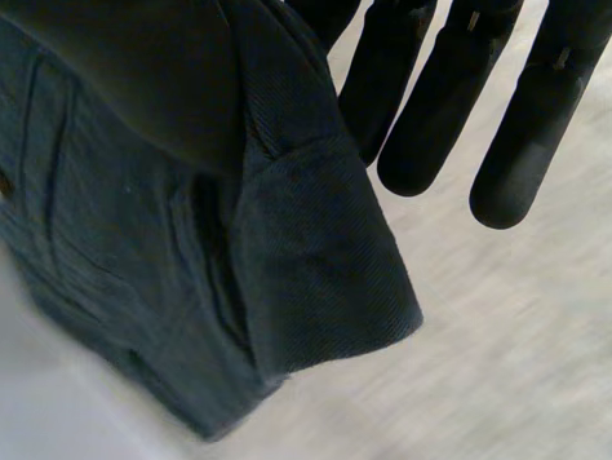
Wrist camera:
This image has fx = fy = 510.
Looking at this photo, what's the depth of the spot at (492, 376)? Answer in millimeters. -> Approx. 500 mm.
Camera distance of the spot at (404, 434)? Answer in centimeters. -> Approx. 51.5 cm.
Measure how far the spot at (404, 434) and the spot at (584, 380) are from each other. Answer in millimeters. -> Approx. 185 mm.
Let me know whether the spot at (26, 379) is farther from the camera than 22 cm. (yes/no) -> Yes.
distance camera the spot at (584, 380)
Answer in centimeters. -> Approx. 48.3 cm.
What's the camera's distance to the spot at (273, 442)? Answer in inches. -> Approx. 21.2 in.
